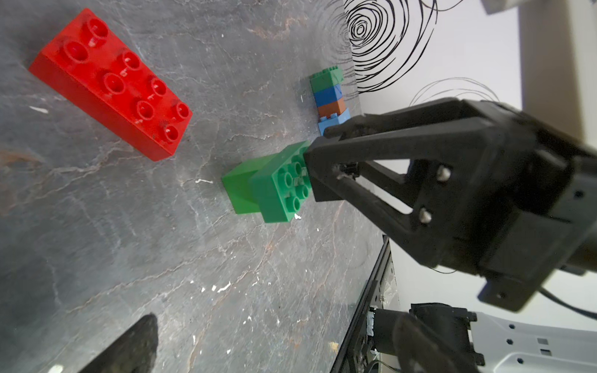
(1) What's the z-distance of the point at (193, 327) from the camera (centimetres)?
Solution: It's 15.0 centimetres away.
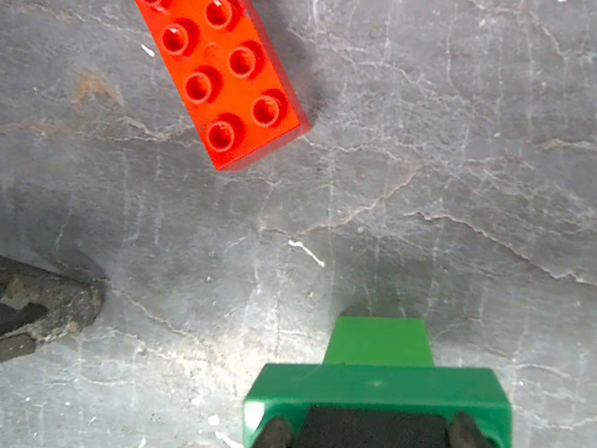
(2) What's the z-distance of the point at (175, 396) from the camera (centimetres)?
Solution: It's 18.2 centimetres away.
